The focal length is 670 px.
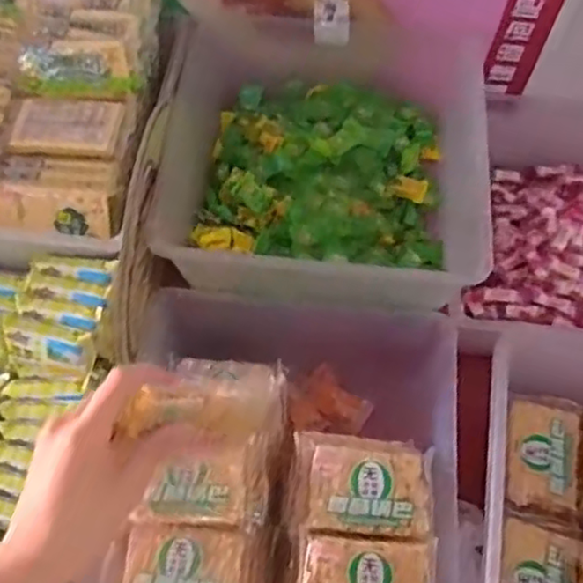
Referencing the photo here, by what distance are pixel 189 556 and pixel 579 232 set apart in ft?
1.802

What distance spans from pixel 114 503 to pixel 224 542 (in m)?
0.147

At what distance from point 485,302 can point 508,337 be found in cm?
14.8

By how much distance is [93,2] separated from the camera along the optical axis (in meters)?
0.672

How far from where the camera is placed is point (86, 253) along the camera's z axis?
61.2 centimetres

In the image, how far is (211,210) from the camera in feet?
2.428

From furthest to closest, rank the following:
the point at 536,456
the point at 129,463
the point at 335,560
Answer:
the point at 536,456 > the point at 335,560 > the point at 129,463

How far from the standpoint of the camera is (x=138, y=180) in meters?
0.578

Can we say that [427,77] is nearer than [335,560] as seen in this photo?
No

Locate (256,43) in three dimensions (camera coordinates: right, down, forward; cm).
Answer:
(-3.8, -27.2, 73.6)

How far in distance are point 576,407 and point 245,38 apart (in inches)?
20.43

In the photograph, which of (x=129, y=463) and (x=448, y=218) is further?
(x=448, y=218)

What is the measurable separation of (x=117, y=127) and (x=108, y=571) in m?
0.392

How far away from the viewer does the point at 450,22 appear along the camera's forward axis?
685 mm

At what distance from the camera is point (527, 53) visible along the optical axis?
0.733m

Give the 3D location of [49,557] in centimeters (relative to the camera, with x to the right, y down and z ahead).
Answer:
(-14.2, 15.7, 40.0)

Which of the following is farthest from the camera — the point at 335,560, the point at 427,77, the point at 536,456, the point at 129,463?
the point at 427,77

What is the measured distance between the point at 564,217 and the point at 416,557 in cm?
44.1

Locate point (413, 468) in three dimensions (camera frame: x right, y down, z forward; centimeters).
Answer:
(10.5, 15.3, 58.1)

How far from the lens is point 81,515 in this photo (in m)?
0.414

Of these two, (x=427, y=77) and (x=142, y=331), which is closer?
(x=142, y=331)

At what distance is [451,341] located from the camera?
64.6 cm

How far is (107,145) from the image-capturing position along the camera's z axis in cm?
62.7
